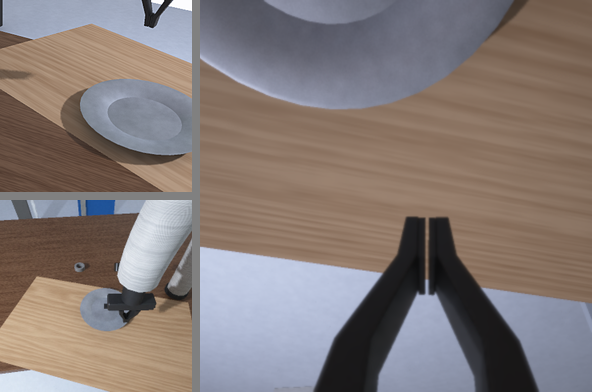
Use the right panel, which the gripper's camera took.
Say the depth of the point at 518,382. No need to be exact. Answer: 8 cm or so.
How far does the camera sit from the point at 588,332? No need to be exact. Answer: Looks like 219 cm.
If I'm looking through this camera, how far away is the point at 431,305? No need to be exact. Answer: Depth: 206 cm.
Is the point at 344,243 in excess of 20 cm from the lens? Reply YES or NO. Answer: YES.
